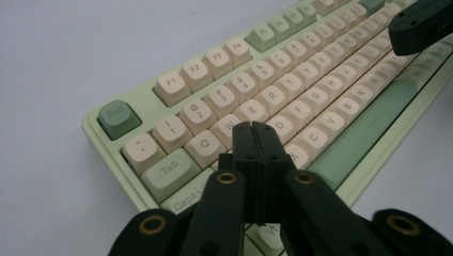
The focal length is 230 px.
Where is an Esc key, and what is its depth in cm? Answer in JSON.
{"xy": [116, 117], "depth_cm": 12.9}
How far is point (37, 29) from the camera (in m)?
0.23
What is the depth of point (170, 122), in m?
0.13
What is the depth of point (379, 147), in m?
0.14
